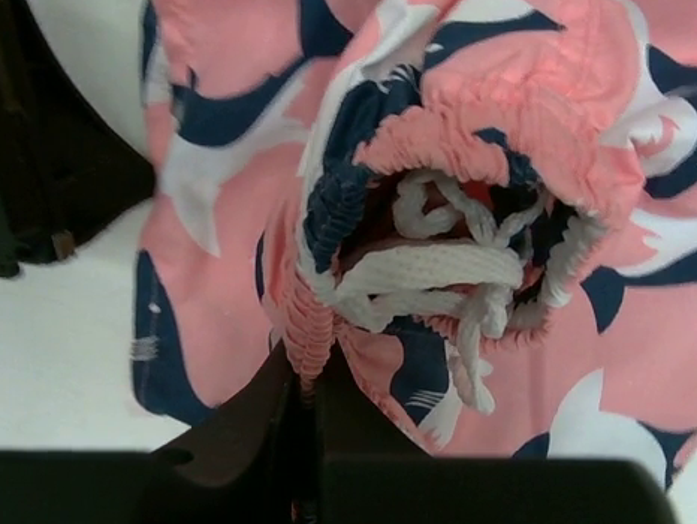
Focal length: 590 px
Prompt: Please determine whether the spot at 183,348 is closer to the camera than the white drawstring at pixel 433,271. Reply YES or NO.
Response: NO.

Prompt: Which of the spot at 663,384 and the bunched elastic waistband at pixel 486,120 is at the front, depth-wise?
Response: The bunched elastic waistband at pixel 486,120.

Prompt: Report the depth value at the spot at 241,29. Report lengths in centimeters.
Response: Approx. 22.0 centimeters.

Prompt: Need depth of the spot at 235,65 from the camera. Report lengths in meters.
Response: Approx. 0.226 meters.

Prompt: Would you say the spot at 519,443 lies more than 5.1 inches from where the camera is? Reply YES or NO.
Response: YES.

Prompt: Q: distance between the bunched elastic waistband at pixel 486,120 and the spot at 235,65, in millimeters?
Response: Approx. 156 millimeters.

